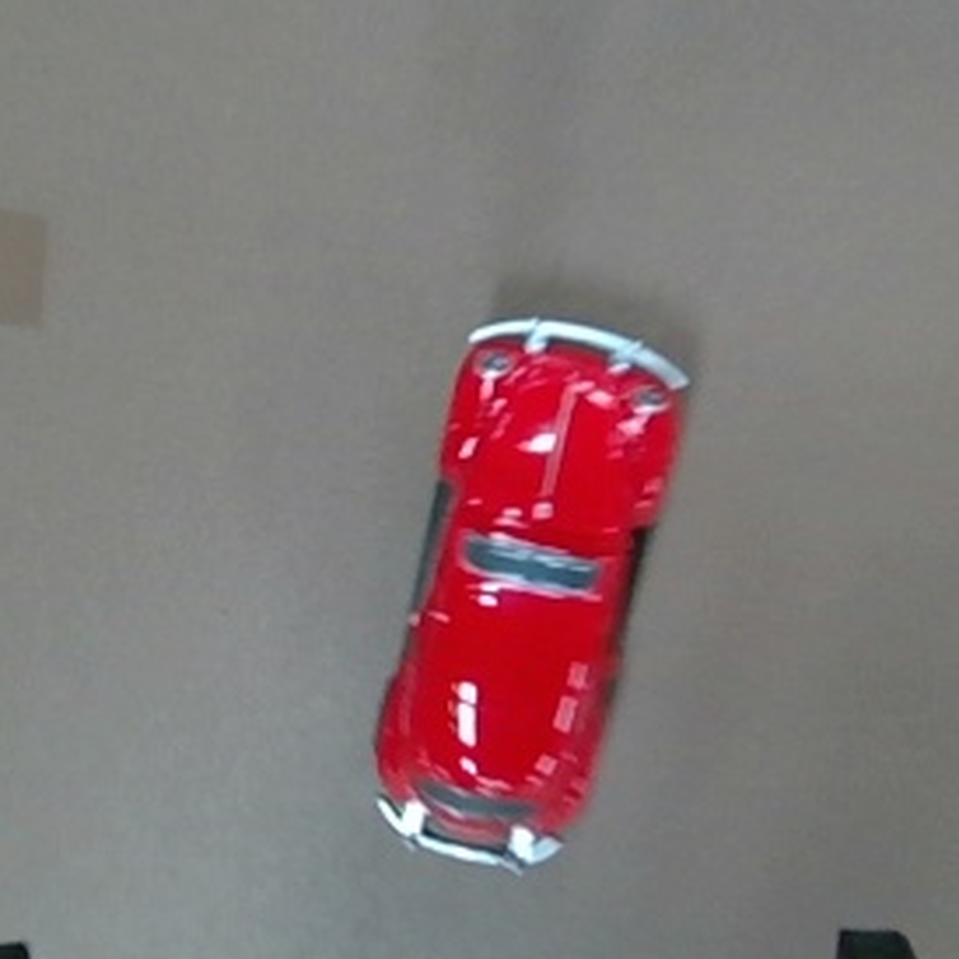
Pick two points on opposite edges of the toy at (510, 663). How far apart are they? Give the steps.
Actual size: about 11.8 cm
Edge pixels: (467, 858), (586, 322)
Apparent size = sqrt((586 - 467)^2 + (858 - 322)^2) = 549 px
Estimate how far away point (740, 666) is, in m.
0.294
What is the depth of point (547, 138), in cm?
27.0
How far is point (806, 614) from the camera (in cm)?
29.0
